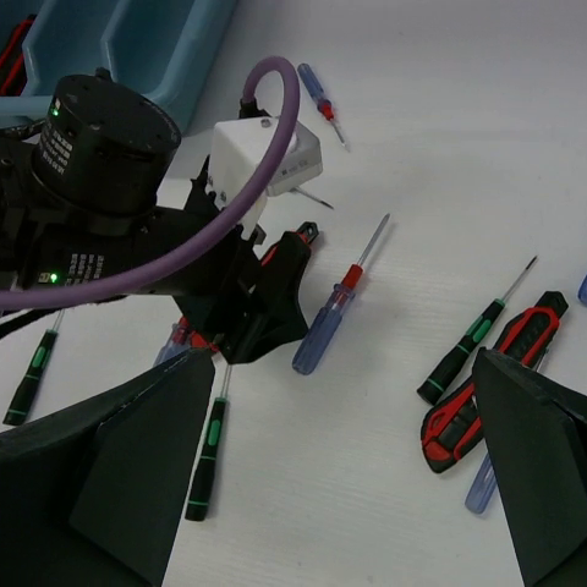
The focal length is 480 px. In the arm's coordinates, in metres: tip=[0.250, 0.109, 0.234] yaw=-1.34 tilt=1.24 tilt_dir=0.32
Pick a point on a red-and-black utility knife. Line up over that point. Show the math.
Red-and-black utility knife: at (450, 433)
Spot straight below the gripper: (425, 428)
Offset right in the picture: about 0.018 m
Offset up in the picture: about -0.004 m
Picture right, in the arm's axes = (cos(yaw), sin(yaw)) = (cos(-1.34), sin(-1.34)) = (0.229, -0.973)
Picture up, in the arm's axes = (-sin(yaw), cos(yaw)) = (0.973, 0.229)
Move = offset right * picture right + offset up * picture up = 0.018 * (0.229, -0.973) + (-0.004) * (0.973, 0.229) = (0.000, -0.018) m
New position = tip + move = (0.250, 0.109) + (0.000, -0.018) = (0.250, 0.091) m
Length of the move = sqrt(0.000^2 + (-0.018)^2) = 0.018 m
Lined up to begin with (within 0.02 m)? 0.018 < 0.02, so yes
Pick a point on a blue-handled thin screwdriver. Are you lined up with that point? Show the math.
Blue-handled thin screwdriver: at (328, 318)
Spot straight below the gripper: (425, 428)
Offset right in the picture: about -0.075 m
Offset up in the picture: about 0.091 m
Picture right, in the arm's axes = (cos(yaw), sin(yaw)) = (cos(-1.34), sin(-1.34)) = (0.229, -0.973)
Picture up, in the arm's axes = (-sin(yaw), cos(yaw)) = (0.973, 0.229)
Move = offset right * picture right + offset up * picture up = -0.075 * (0.229, -0.973) + 0.091 * (0.973, 0.229) = (0.071, 0.094) m
New position = tip + move = (0.250, 0.109) + (0.071, 0.094) = (0.321, 0.203) m
Length of the move = sqrt(0.071^2 + 0.094^2) = 0.118 m
Lined up (within 0.02 m)? 0.118 >= 0.02, so no
